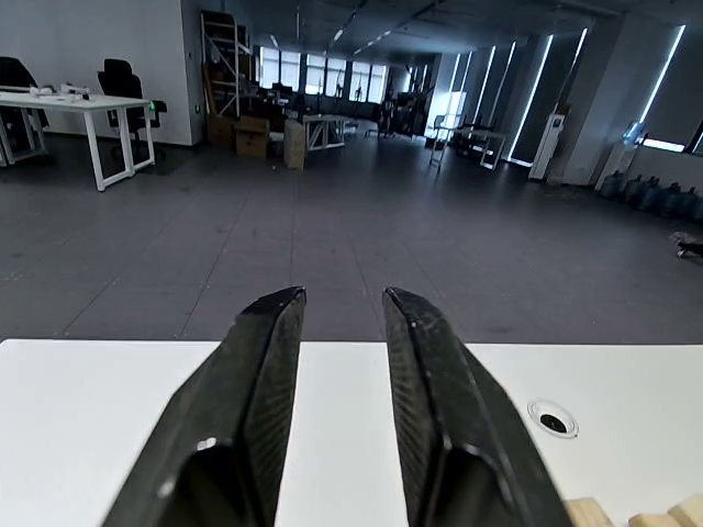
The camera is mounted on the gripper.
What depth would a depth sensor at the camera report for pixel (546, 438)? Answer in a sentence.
The distance from the camera to pixel (546, 438) is 39.3 cm.
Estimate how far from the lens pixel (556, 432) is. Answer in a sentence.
The distance from the camera to pixel (556, 432) is 40.2 cm.
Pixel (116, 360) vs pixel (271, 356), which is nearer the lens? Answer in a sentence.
In the depth comparison of pixel (116, 360) and pixel (271, 356), the closer one is pixel (271, 356).
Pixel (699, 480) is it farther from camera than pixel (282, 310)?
yes
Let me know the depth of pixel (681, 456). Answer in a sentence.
The estimated depth of pixel (681, 456) from the camera is 39.3 cm.
